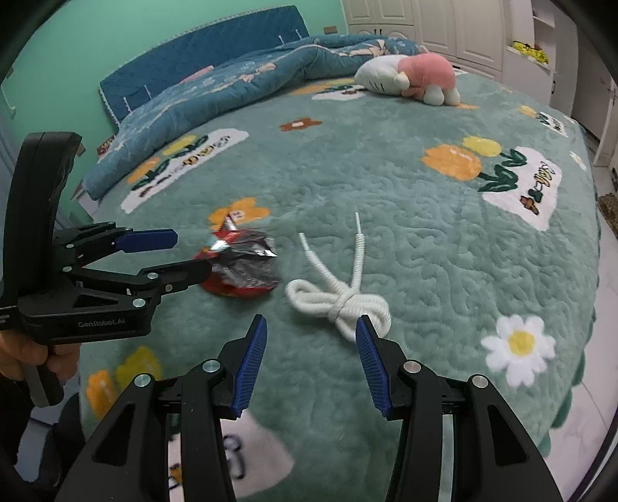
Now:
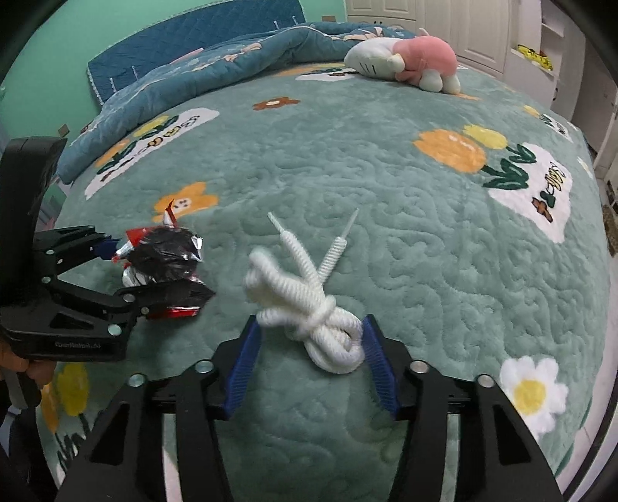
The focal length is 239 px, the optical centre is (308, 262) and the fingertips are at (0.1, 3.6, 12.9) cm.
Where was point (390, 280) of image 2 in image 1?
[411, 261]
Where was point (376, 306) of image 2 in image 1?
[402, 279]
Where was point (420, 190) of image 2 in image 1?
[428, 198]
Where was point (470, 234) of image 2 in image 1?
[466, 229]
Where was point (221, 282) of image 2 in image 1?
[284, 273]
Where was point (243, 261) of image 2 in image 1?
[302, 257]
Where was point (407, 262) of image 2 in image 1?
[422, 249]
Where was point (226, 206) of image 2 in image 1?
[281, 216]
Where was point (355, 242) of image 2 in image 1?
[384, 238]
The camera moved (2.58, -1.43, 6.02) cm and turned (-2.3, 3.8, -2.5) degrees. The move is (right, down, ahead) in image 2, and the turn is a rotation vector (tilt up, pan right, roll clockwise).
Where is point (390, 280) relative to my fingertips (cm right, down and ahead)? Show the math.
Match in image 1: (411, 261)
Lens distortion: small
With the camera's turn undone = (411, 261) rotated by (2.3, -3.8, 2.5) degrees = (393, 256)
Parallax in y = 256 - 280 = -24 px
Pixels from centre = 256 - 262 = -6 px
Depth = (focal length × move down - pixels from centre × move ahead) / parallax = (239 × (-1.43) - (-6) × 6.02) / (-24) = (-341.77 - (-36.12)) / (-24) = -305.65 / (-24) = 12.7 cm
Right of the camera ≈ 4.6 cm
Down from the camera ≈ 1.0 cm
From the fingertips = (right, down, depth) - fingertips = (4.6, 1.0, 12.7) - (0.1, 3.6, 12.9) = (4.5, -2.6, -0.2) cm
Would the fingertips close on that exact spot? no
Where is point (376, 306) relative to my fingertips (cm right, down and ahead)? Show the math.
Match in image 1: (402, 279)
Lens distortion: small
With the camera's turn undone = (402, 279) rotated by (2.3, -3.8, 2.5) degrees = (383, 273)
Parallax in y = 273 - 306 = -33 px
Pixels from centre = 273 - 262 = 11 px
Depth = (focal length × move down - pixels from centre × move ahead) / parallax = (239 × (-1.43) - 11 × 6.02) / (-33) = (-341.77 - 66.22) / (-33) = -407.99 / (-33) = 12.4 cm
Right of the camera = (x - centre x) × depth / focal length = (376 - 308) × 12.4 / 239 = 3.5 cm
Down from the camera = (y - centre y) × depth / focal length = (306 - 262) × 12.4 / 239 = 2.3 cm
From the fingertips = (right, down, depth) - fingertips = (3.5, 2.3, 12.4) - (0.1, 3.6, 12.9) = (3.4, -1.3, -0.5) cm
Would the fingertips close on that exact spot? maybe
